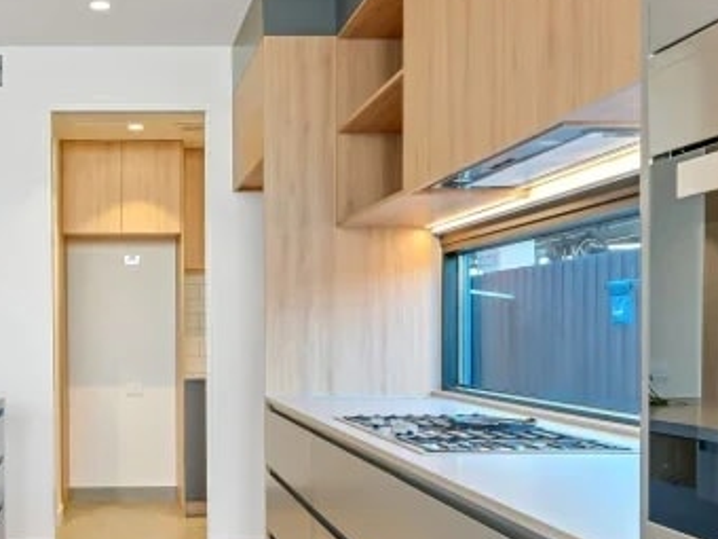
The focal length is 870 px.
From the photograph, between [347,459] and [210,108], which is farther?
[210,108]

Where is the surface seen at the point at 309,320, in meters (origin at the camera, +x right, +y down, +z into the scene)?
(-0.23, 0.23, 3.88)

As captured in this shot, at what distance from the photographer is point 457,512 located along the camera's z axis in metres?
1.71

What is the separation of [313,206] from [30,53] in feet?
6.82

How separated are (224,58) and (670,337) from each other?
4.30 metres

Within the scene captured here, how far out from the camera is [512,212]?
3.26m

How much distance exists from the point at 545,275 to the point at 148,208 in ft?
11.2

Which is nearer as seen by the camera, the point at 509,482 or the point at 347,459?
the point at 509,482

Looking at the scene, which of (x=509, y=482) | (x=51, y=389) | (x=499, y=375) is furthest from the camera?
(x=51, y=389)

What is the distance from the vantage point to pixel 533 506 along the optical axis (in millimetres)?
1490

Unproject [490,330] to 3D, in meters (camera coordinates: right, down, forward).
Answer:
(0.48, 0.26, 3.67)

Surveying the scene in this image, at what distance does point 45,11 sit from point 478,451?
11.0 feet

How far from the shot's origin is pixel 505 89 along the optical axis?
224cm

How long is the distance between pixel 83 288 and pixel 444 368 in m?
3.22

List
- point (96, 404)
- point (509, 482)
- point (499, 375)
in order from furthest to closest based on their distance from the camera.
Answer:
point (96, 404) > point (499, 375) > point (509, 482)

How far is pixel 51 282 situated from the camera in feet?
15.3

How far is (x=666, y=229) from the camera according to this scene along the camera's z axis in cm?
113

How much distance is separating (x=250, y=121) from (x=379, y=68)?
715 millimetres

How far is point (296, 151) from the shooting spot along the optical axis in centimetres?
393

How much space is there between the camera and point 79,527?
5268 millimetres

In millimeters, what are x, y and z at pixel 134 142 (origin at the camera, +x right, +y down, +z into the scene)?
(-1533, -861, 5876)

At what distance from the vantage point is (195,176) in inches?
244

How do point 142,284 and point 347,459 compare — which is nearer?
point 347,459
